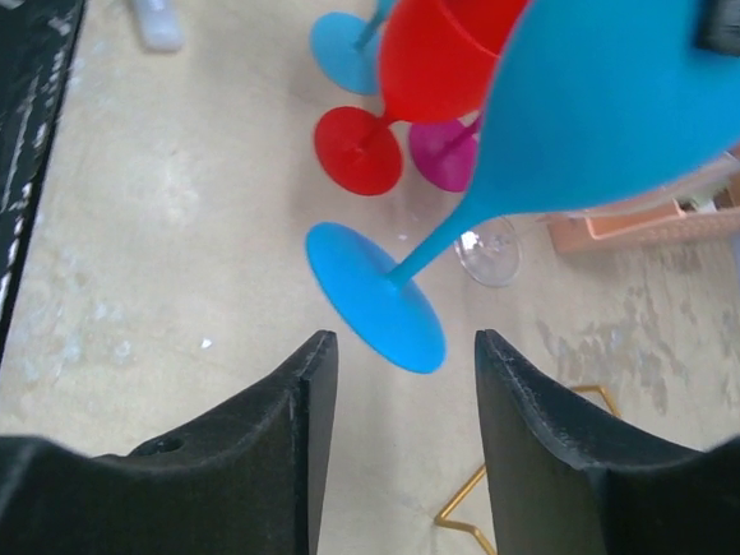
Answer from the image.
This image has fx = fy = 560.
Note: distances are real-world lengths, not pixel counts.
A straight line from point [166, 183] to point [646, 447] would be 33.7 cm long.
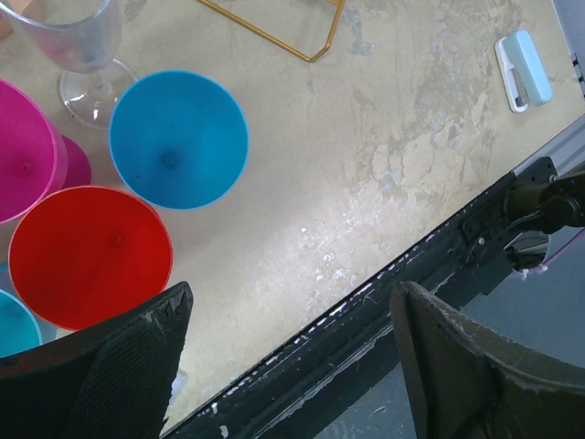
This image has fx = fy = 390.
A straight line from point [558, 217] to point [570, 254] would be 21.1 cm long.
